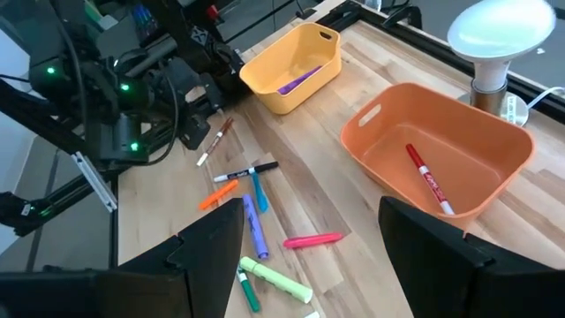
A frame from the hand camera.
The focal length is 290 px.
Image-frame direction for moving the pale purple marker at pixel (259, 243) into line with the gripper: left or right? Answer in JSON.
Answer: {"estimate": "right"}
If the red marker at pixel (298, 242) marks the destination, how far should the pale purple marker at pixel (259, 243) travel left/right, up/down and forward/back as the camera sees it? (in cm) Round it. Positive means right and down and forward. Answer in JSON.
Answer: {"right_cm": 6, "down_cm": -1, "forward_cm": -2}
